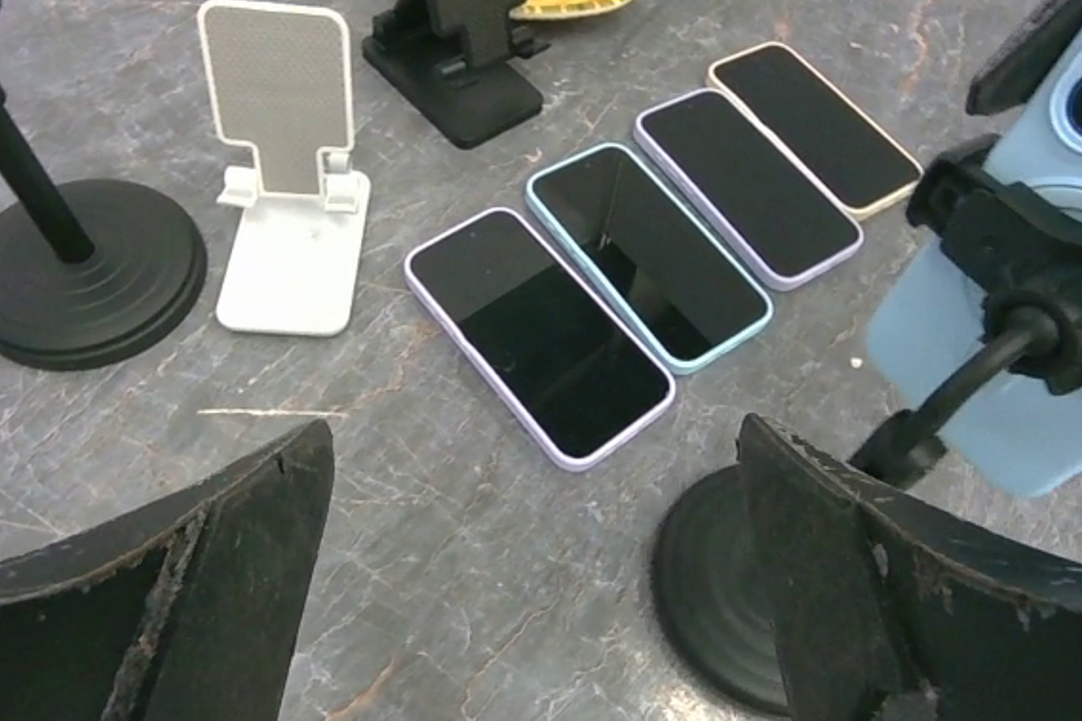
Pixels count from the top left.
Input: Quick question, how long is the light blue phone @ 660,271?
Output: 15 centimeters
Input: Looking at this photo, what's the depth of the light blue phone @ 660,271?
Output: 41 centimeters
